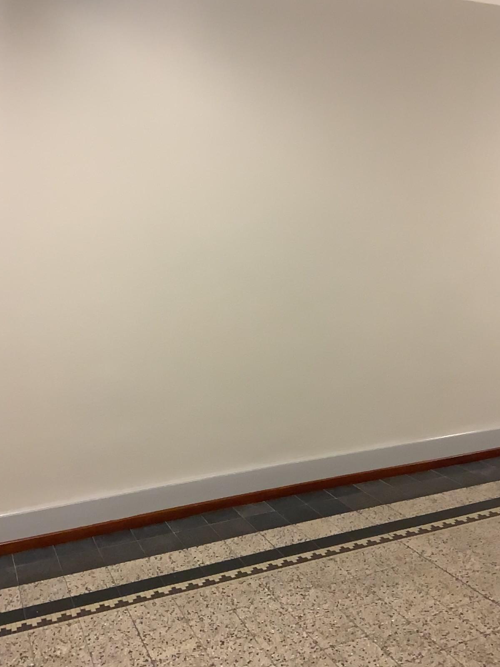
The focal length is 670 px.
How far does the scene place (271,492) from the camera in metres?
3.99

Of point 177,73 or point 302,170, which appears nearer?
point 177,73

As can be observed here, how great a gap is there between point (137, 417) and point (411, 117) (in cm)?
248

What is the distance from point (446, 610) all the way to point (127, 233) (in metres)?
2.32

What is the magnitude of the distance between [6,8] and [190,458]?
8.21 ft

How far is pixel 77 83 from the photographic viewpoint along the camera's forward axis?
3.29 metres

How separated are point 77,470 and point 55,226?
4.20 feet

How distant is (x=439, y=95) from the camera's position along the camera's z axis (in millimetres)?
4199

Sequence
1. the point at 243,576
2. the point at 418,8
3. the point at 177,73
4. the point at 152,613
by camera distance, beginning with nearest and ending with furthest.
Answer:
the point at 152,613
the point at 243,576
the point at 177,73
the point at 418,8

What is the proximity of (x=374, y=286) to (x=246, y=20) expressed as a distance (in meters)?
1.73

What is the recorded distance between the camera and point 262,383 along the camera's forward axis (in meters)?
3.93

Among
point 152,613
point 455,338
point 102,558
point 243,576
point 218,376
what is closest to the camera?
point 152,613

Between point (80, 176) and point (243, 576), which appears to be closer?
point (243, 576)

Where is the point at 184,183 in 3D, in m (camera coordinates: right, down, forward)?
(-0.36, -0.82, 3.59)

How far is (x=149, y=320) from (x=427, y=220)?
1929mm

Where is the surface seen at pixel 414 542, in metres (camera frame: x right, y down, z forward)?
(0.83, 1.04, 3.38)

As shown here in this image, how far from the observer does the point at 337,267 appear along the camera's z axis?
13.2ft

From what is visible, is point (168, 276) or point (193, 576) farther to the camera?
point (168, 276)

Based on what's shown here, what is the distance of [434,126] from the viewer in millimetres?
4206

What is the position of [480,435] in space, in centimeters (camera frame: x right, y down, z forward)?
(158, 70, 460)

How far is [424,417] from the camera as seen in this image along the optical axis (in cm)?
443

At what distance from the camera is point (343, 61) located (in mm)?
3892

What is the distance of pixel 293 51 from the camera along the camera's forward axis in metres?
3.76
